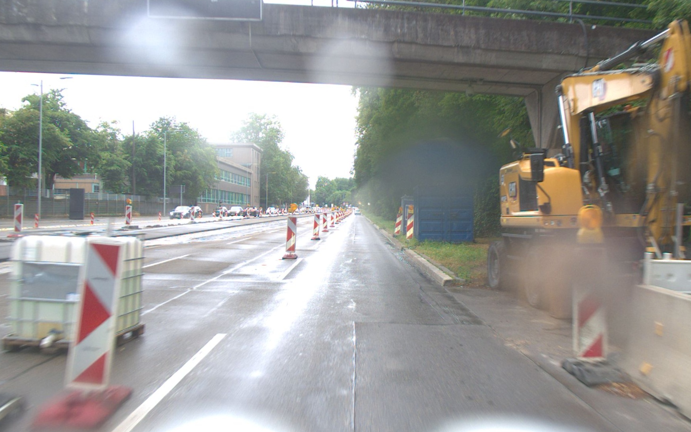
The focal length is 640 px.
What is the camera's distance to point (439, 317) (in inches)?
380

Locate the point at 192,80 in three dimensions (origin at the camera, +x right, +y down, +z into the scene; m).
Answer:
(-4.23, -3.58, 17.94)

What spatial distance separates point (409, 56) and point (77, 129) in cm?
5099

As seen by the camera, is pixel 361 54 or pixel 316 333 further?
pixel 361 54

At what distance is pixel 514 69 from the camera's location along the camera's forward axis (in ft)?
48.7

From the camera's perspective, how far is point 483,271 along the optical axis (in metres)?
15.0

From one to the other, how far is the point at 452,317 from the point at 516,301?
7.53ft

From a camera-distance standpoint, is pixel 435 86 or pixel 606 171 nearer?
pixel 606 171

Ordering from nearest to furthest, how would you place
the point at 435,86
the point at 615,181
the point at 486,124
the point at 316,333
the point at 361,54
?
the point at 316,333
the point at 615,181
the point at 361,54
the point at 435,86
the point at 486,124

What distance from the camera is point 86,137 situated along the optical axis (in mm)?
58324

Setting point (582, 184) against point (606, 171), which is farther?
point (606, 171)

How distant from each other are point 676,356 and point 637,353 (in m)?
0.61

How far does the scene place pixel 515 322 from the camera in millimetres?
9270

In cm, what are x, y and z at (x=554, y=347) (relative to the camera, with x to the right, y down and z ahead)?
(241, 145, 740)

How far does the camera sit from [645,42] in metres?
9.10

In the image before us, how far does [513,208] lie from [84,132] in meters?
53.3

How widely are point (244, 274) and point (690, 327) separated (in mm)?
11316

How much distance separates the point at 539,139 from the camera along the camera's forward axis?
54.2ft

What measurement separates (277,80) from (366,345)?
37.4 ft

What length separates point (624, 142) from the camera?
451 inches

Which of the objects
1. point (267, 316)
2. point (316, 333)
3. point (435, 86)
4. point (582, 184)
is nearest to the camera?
point (316, 333)

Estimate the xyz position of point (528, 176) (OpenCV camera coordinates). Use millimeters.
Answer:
(3195, -663, 11145)

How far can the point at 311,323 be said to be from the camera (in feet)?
29.3
